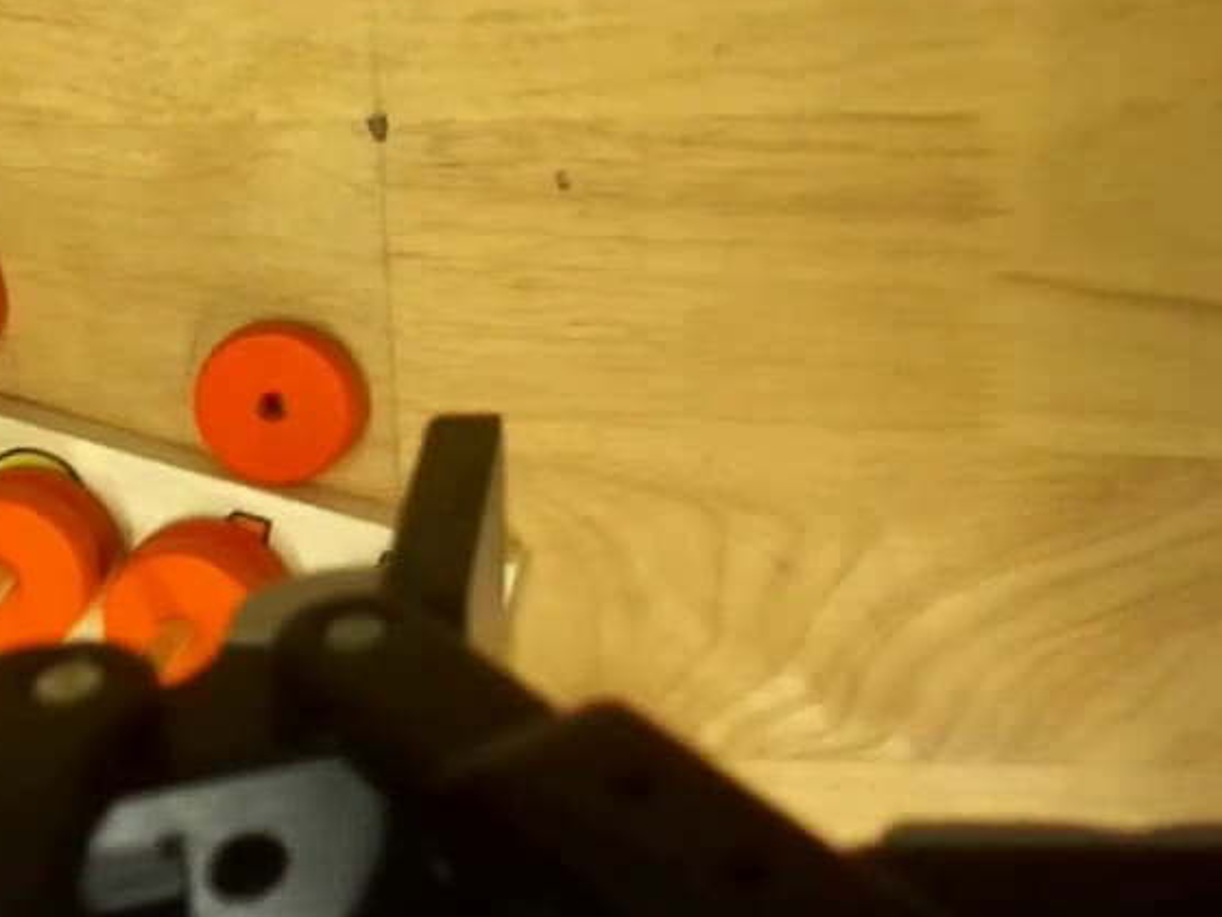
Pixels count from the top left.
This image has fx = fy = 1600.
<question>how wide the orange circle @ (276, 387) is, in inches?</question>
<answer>roughly 1.4 in</answer>
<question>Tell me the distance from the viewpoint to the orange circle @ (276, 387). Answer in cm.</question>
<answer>roughly 35.6 cm</answer>
